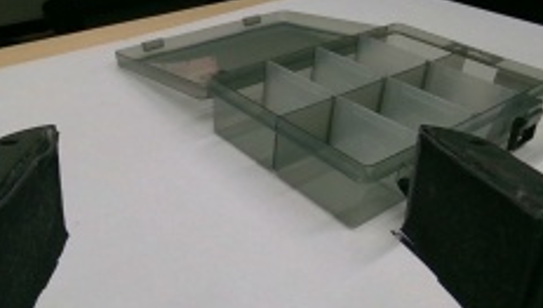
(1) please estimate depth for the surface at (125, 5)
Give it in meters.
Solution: 1.21 meters
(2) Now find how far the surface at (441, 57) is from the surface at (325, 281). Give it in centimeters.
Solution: 21 centimeters
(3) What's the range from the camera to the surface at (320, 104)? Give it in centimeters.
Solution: 31 centimeters
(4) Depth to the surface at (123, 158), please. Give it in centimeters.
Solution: 32 centimeters
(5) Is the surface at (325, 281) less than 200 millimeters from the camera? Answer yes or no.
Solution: No
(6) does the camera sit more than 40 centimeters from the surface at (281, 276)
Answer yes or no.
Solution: No
